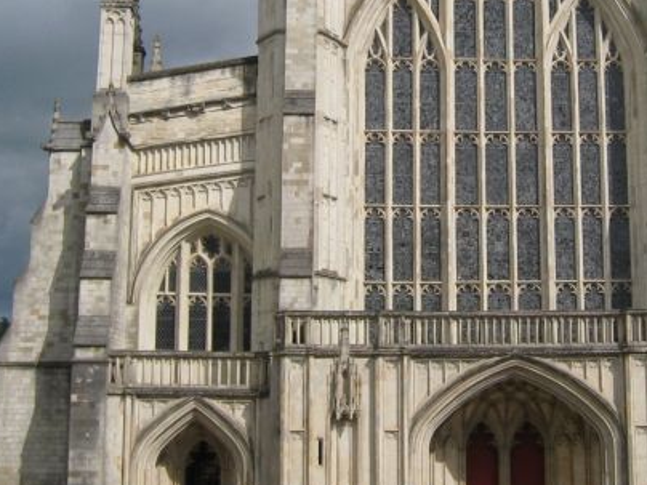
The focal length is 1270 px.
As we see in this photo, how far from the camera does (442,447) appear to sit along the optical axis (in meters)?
27.6

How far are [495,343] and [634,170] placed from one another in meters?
6.41

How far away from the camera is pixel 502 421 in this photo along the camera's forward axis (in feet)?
92.4

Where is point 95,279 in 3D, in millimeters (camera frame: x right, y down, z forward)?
(-4982, 762, 29229)

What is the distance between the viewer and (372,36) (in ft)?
102

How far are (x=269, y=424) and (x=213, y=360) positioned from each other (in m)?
2.07

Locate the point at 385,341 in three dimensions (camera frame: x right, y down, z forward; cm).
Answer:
(128, 201, 2642)

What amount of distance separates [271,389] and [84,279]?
17.0ft

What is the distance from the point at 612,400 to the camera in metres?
25.8

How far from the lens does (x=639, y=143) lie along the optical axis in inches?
1173

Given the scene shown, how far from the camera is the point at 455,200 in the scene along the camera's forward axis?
99.0 ft

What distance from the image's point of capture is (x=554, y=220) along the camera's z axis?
30005 mm

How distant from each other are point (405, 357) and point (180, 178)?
26.6ft

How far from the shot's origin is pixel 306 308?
2747cm

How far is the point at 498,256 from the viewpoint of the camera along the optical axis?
30.1m

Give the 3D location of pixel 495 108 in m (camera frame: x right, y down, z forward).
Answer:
(4.17, -3.26, 30.64)

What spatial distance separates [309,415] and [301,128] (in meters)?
6.49

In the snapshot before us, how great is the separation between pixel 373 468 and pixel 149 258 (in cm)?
837
